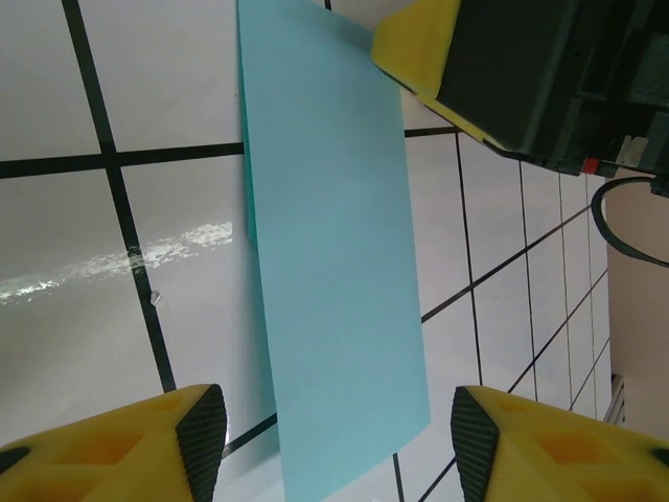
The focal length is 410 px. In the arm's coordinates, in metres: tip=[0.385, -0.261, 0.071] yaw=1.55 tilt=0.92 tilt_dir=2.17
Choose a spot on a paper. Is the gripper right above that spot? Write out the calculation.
Paper: pixel (335, 263)
Going straight down, the gripper lands at: (203, 360)
Error right in the image ≈ 0.055 m
Error up in the image ≈ 0.032 m
Image right, in the arm's axes = (cos(yaw), sin(yaw)) = (cos(1.55), sin(1.55)) = (0.021, 1.000)
Image up, in the arm's axes = (-sin(yaw), cos(yaw)) = (-1.000, 0.021)
Move = error right * image right + error up * image up = 0.055 * (0.021, 1.000) + 0.032 * (-1.000, 0.021) = (-0.031, 0.056) m
New position = tip + move = (0.385, -0.261) + (-0.031, 0.056) = (0.354, -0.205) m
Length of the move = sqrt((-0.031)^2 + 0.056^2) = 0.064 m
Lined up (within 0.02 m)? 0.064 >= 0.02, so no
